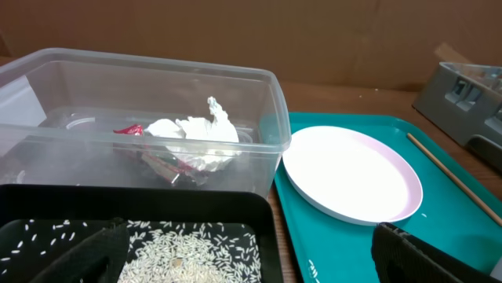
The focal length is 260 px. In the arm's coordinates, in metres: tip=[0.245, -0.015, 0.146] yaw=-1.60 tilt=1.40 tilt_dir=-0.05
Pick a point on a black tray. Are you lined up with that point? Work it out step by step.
Black tray: pixel (91, 204)
Where the gripper would land if lowered straight down: below the image
Error right in the image ≈ -0.140 m
Error up in the image ≈ 0.105 m
Image right, in the arm's axes = (cos(yaw), sin(yaw)) = (cos(-1.60), sin(-1.60)) = (-0.029, -1.000)
Image up, in the arm's axes = (-sin(yaw), cos(yaw)) = (1.000, -0.029)
Move = error right × image right + error up × image up = -0.140 × (-0.029, -1.000) + 0.105 × (1.000, -0.029) = (0.109, 0.137) m
Goal = tip + move = (0.245, -0.015) + (0.109, 0.137) = (0.354, 0.122) m
Length of the move = √(0.109² + 0.137²) = 0.175 m
Lined up (within 0.02 m)? 0.175 ≥ 0.02, so no
